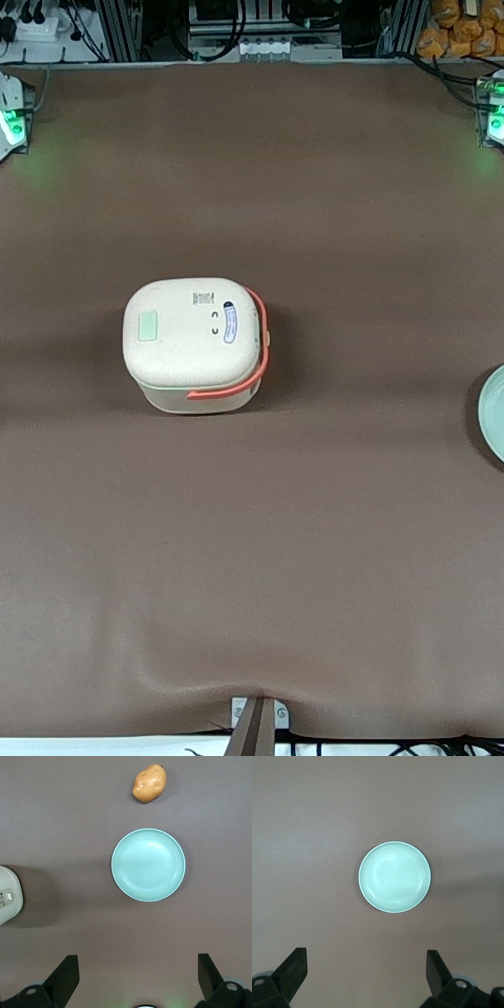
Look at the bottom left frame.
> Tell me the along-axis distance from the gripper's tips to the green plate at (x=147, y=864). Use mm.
Approx. 412 mm
